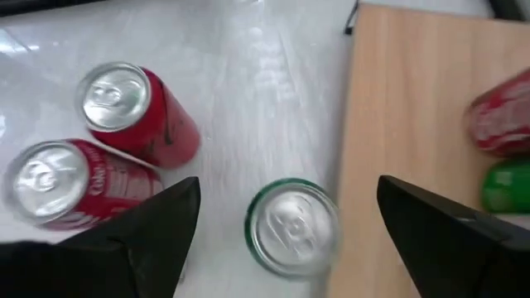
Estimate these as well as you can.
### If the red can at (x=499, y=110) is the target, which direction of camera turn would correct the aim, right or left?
right

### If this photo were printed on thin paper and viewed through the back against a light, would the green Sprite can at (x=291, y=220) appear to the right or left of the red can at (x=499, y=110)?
right

